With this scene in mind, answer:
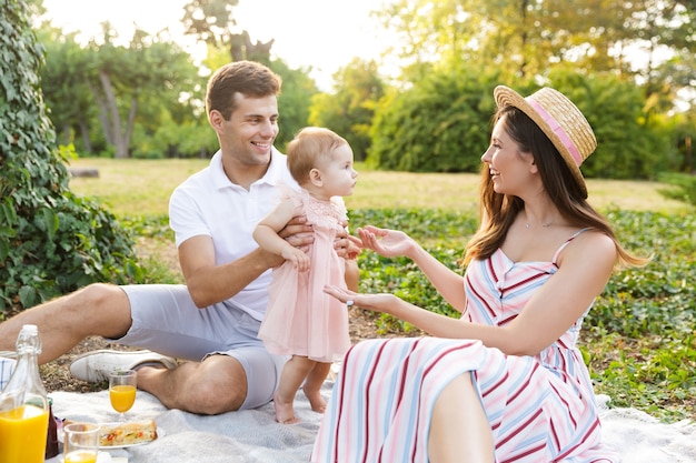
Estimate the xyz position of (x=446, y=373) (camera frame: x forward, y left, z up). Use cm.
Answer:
(224, -27, -39)

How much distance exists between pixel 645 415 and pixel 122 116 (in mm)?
38578

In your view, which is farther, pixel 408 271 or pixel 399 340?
pixel 408 271

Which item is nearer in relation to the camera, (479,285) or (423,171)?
(479,285)

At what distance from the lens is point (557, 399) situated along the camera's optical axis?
255cm

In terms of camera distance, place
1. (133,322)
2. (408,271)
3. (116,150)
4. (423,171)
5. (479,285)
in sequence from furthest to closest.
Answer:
1. (116,150)
2. (423,171)
3. (408,271)
4. (133,322)
5. (479,285)

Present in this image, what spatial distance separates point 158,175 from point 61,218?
13.9m

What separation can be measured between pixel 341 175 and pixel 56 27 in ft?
119

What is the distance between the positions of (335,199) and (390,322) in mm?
2261

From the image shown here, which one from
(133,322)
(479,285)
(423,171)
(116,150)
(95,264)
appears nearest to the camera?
(479,285)

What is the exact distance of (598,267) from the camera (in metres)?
2.65

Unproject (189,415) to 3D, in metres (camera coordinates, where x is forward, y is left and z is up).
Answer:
(3.47, 0.67, -0.79)

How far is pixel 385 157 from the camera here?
2388 cm

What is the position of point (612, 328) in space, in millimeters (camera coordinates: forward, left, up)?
(5500, -1784, -654)

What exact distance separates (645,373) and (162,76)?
3169 cm

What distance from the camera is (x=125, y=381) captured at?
306 centimetres

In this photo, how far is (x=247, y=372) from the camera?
3471 millimetres

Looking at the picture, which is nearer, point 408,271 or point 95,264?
point 95,264

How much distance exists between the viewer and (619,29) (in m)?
26.1

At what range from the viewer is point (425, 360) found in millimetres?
2297

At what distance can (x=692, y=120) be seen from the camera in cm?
2383

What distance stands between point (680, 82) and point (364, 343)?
23.3m

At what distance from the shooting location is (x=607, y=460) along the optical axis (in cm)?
261
